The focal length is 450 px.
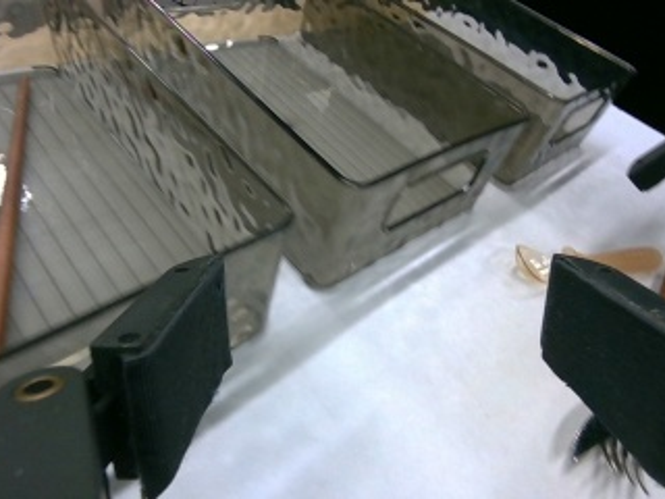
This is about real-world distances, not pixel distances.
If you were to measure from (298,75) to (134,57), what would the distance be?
191 millimetres

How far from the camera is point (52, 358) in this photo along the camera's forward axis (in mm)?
124

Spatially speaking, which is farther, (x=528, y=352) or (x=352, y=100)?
(x=352, y=100)

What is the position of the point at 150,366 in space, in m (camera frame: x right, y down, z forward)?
(-0.026, 0.017, 0.066)

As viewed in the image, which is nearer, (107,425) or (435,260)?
(107,425)

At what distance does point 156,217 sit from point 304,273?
0.087m

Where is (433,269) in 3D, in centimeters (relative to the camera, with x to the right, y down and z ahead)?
(6.1, 1.2, 27.2)

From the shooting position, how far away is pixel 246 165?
0.182 meters

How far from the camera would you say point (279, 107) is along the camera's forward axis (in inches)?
13.71

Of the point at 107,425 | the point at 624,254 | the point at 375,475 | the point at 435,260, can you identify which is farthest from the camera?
the point at 624,254

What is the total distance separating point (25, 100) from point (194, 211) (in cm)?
15.0

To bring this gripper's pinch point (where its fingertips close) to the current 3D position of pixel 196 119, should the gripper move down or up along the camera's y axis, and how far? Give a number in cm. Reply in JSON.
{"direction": "up", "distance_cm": 6.3}

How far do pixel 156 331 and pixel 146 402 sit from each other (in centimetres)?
1.0

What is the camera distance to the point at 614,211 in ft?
1.182

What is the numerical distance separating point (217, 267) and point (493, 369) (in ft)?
0.610

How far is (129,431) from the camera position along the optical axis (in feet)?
0.221

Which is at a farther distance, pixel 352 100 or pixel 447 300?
pixel 352 100

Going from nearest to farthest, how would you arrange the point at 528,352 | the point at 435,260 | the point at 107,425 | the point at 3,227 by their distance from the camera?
the point at 107,425, the point at 3,227, the point at 528,352, the point at 435,260

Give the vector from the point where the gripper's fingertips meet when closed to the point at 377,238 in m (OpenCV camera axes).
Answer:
(0.010, -0.014, 0.124)

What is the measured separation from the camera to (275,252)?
170 millimetres

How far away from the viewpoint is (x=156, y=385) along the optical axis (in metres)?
0.068

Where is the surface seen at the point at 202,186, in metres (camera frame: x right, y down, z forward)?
(-0.061, -0.030, 0.215)

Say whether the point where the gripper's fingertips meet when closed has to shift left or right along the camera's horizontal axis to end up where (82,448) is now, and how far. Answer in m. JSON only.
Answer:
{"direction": "left", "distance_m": 0.042}

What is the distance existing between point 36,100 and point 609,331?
339 mm

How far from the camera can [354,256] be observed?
0.237 meters

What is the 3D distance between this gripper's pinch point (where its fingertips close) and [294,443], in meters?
0.108

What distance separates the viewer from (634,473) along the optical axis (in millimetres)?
209
